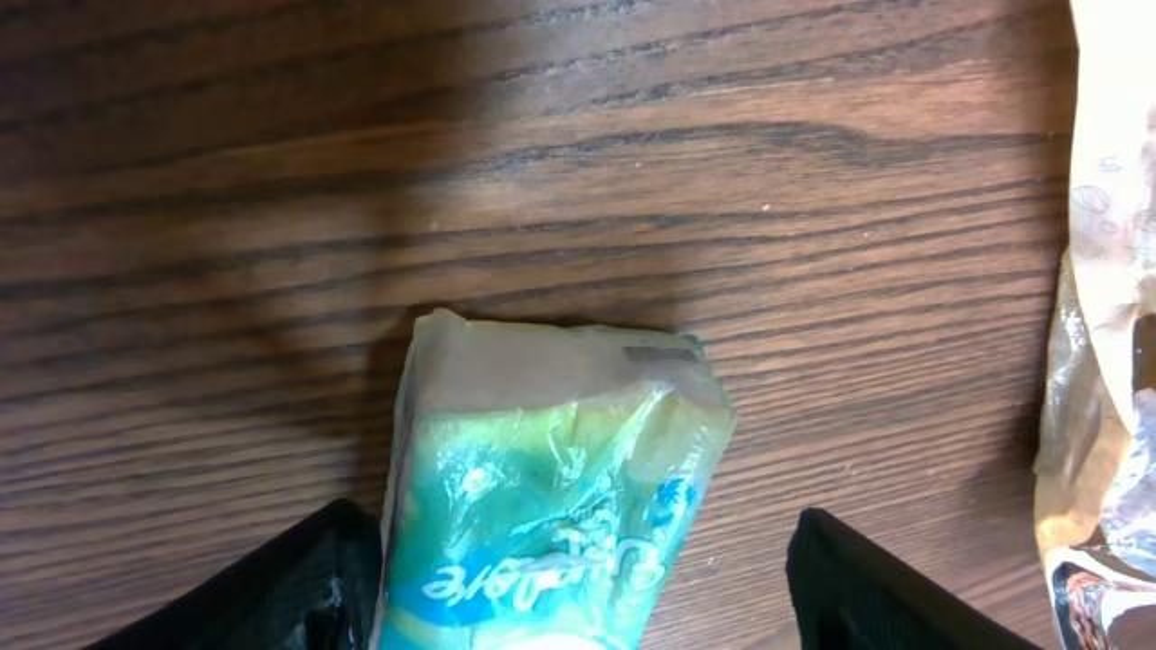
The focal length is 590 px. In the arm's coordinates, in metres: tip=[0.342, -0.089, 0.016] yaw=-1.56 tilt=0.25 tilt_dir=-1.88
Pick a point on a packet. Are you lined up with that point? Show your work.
Packet: pixel (564, 427)
Spot straight below the gripper: (573, 534)
Error right in the picture ≈ -0.002 m
Error up in the picture ≈ 0.022 m
Picture right, in the arm's axes = (cos(yaw), sin(yaw)) = (cos(-1.56), sin(-1.56)) = (0.011, -1.000)
Picture up, in the arm's axes = (-sin(yaw), cos(yaw)) = (1.000, 0.011)
Move = error right * picture right + error up * picture up = -0.002 * (0.011, -1.000) + 0.022 * (1.000, 0.011) = (0.022, 0.002) m
New position = tip + move = (0.342, -0.089) + (0.022, 0.002) = (0.364, -0.087) m
Distance to move = sqrt(0.022^2 + 0.002^2) = 0.022 m
Lined up (within 0.02 m)? 0.022 >= 0.02, so no
